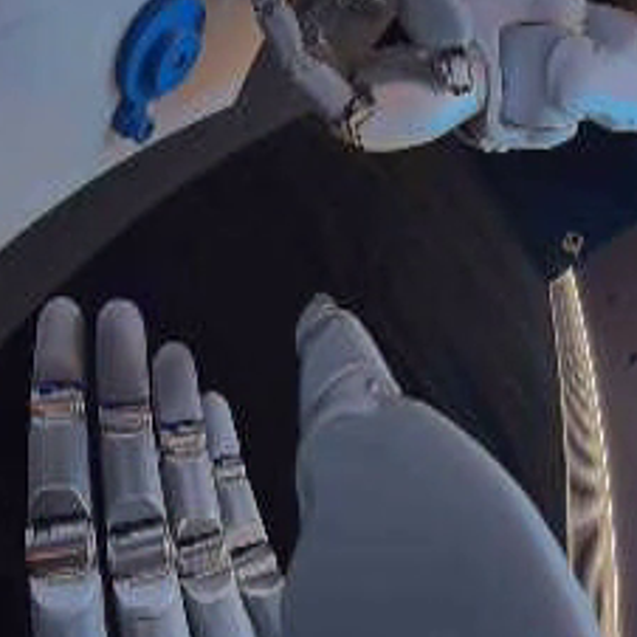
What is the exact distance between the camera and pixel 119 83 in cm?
19.5

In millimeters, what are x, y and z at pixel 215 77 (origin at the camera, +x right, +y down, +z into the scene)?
(-84, -166, 304)

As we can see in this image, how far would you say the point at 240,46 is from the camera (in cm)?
30.3

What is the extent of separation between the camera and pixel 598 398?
1868mm

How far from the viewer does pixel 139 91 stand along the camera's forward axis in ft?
0.676

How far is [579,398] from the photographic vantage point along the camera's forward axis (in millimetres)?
1996

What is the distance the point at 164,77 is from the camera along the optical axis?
209 millimetres

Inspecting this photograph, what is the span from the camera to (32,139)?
161mm

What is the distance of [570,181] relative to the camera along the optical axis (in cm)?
248.7

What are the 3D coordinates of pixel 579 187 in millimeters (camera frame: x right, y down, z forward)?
(1899, -910, 2483)

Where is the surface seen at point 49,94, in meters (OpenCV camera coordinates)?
(-0.127, -0.096, 0.155)

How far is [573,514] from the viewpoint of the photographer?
158.5cm
